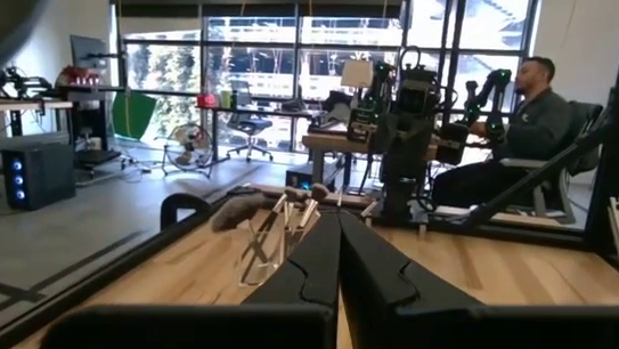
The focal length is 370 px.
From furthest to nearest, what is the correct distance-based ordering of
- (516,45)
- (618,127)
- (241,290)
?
(516,45) > (618,127) > (241,290)

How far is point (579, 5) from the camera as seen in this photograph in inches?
146.35

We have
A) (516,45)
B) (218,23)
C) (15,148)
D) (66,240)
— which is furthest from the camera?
(218,23)

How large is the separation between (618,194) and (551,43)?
398.7cm

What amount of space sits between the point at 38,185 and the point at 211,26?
8.925ft

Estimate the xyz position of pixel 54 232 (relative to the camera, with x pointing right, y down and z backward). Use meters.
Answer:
(-1.821, 0.410, -2.598)

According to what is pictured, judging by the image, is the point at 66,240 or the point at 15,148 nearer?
the point at 66,240

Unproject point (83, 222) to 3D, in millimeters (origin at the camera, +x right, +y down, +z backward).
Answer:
(-1723, 370, -2788)

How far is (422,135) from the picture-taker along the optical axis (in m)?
0.586

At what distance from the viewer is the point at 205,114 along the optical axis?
4556mm

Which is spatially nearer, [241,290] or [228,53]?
[241,290]

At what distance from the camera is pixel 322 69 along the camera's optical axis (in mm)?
4383

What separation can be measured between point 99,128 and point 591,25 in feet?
17.168

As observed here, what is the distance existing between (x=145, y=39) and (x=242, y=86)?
1489 millimetres

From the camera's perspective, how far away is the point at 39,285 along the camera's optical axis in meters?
1.936

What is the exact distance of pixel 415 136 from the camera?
0.582m

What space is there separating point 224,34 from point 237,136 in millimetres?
1278

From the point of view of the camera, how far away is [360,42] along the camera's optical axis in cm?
428.6

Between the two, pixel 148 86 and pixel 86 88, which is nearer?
pixel 86 88

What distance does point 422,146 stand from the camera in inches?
23.34

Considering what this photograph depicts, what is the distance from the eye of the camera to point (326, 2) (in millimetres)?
4306

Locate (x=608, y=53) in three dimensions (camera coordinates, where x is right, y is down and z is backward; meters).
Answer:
(2.969, -1.207, -3.640)

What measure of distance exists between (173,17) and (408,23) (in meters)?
2.928
